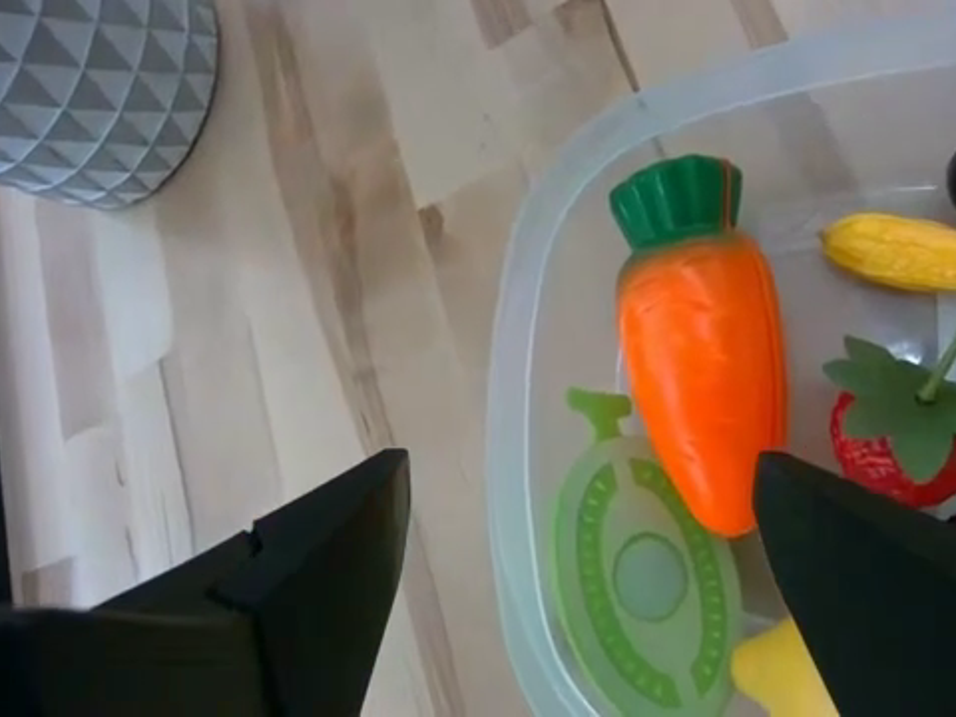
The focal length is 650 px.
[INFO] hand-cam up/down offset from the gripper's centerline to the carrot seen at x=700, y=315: Up 12 millimetres
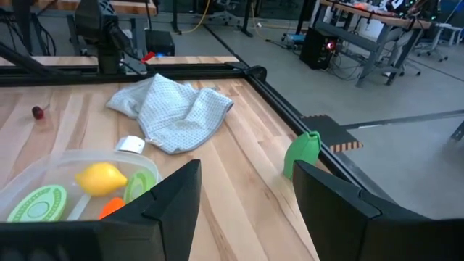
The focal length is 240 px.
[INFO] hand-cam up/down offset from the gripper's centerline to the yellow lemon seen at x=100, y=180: Down 112 millimetres
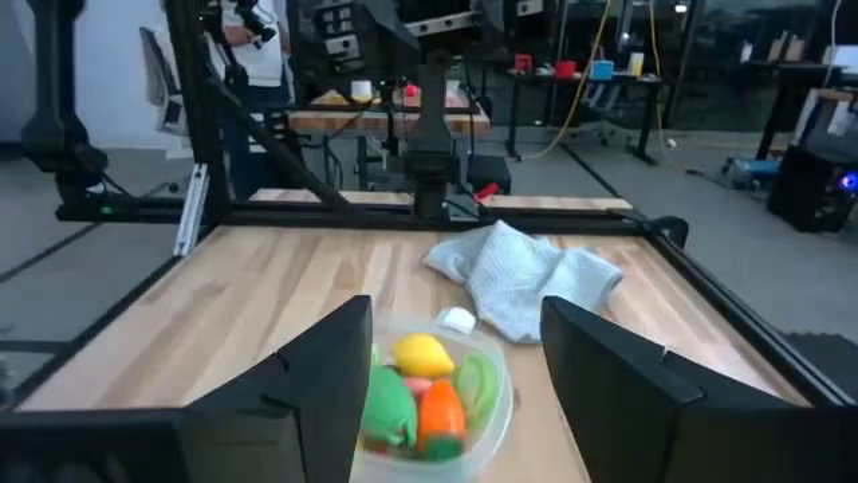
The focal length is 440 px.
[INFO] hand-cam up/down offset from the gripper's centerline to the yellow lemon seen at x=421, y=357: Down 187 millimetres
